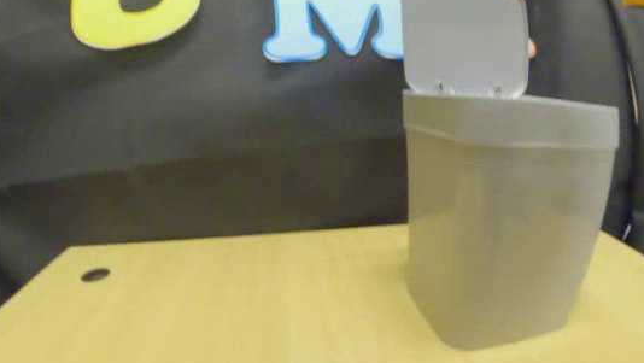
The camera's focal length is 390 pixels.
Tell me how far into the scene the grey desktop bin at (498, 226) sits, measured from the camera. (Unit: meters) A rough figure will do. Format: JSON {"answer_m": 0.34}
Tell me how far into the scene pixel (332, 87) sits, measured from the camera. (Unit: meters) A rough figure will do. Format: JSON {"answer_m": 0.81}
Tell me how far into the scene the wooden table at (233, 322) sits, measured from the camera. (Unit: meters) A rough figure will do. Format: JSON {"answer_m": 0.45}
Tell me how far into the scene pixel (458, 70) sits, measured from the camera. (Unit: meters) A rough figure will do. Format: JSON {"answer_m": 0.54}
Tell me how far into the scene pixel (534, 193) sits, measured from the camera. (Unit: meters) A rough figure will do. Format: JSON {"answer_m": 0.34}
